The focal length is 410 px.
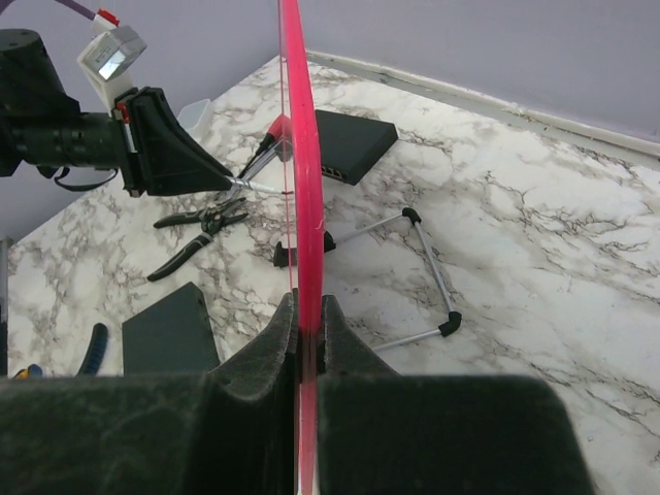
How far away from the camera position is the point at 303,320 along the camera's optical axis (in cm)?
11.0

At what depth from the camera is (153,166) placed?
414 mm

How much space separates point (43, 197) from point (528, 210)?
2.943 ft

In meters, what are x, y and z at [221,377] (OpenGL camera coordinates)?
(-0.021, -0.023, -0.074)

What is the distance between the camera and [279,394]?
0.257 feet

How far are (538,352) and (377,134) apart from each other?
1.115 feet

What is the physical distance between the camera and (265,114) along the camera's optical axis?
74.7 centimetres

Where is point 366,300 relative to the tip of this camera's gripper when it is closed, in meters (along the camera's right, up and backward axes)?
(0.040, -0.031, -0.263)

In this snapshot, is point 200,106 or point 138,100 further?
point 200,106

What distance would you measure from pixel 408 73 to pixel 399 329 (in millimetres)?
464

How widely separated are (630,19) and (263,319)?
459 mm

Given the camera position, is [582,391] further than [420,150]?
No

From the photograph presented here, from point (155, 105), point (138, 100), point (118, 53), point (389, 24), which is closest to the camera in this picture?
point (118, 53)

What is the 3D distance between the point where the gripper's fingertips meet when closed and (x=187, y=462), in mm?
111

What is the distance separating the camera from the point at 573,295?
1.119 ft

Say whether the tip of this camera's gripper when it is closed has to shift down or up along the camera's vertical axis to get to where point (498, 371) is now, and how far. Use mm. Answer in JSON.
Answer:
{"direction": "down", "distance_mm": 78}

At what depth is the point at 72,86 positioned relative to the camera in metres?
0.753

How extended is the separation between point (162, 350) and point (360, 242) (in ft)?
0.814

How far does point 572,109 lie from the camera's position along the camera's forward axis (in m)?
0.474

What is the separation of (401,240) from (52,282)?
580 mm

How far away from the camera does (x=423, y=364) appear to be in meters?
0.350

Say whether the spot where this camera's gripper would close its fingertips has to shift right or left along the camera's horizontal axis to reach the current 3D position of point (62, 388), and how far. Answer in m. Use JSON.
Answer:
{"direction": "left", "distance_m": 0.017}

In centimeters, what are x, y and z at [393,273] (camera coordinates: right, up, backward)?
(6.2, -2.4, -42.1)

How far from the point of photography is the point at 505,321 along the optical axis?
348 millimetres

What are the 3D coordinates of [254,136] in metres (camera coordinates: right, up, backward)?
(-0.139, 0.201, -0.711)

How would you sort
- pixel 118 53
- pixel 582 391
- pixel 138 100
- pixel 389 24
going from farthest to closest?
pixel 389 24
pixel 138 100
pixel 118 53
pixel 582 391

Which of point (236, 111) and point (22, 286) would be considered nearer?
point (22, 286)
